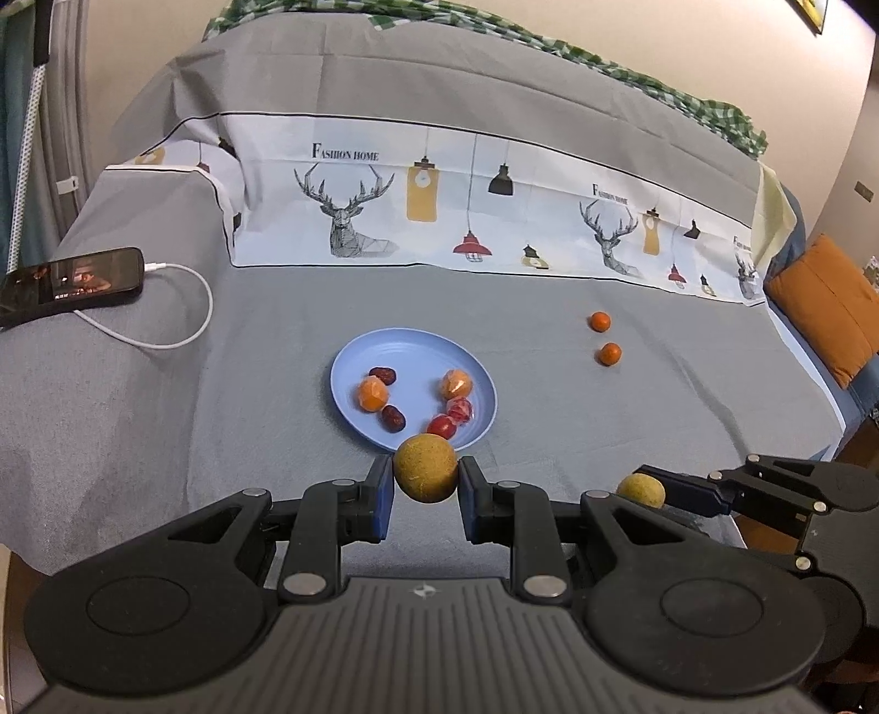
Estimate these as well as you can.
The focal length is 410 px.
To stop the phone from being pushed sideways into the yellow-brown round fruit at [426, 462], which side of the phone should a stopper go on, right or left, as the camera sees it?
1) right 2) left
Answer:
1
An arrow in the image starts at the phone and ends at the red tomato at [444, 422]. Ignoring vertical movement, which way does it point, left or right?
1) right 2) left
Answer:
1
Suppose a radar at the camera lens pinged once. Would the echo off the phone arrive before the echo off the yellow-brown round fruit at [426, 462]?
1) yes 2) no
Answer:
2
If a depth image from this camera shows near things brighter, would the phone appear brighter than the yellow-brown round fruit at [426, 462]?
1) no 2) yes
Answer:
1
